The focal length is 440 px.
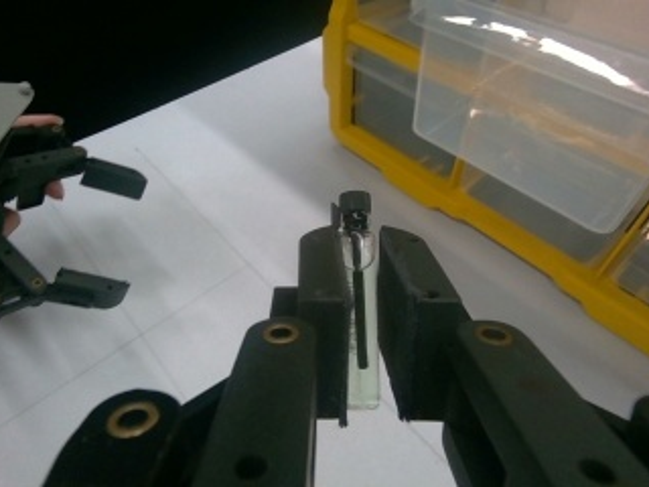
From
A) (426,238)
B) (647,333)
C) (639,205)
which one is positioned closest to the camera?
(639,205)

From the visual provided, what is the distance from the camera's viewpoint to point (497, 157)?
219 millimetres

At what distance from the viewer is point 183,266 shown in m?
0.342

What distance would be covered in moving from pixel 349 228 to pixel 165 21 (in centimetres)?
102.6

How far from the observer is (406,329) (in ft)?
0.257

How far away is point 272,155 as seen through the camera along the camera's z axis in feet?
1.405

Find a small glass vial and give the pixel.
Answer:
(355, 305)

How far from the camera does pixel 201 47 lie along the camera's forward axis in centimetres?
102.2

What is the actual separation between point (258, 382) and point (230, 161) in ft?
1.264

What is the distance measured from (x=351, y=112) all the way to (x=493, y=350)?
369 millimetres

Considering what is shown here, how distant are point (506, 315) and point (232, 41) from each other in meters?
0.986

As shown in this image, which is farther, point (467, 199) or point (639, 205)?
point (467, 199)

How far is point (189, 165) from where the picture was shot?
0.420 m

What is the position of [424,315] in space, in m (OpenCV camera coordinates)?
(0.017, 0.012, 0.075)

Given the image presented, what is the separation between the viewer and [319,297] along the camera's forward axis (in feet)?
0.250

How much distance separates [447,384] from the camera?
77 mm

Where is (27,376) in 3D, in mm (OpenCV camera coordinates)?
(-196, 88, 285)

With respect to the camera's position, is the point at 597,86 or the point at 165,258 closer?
the point at 597,86
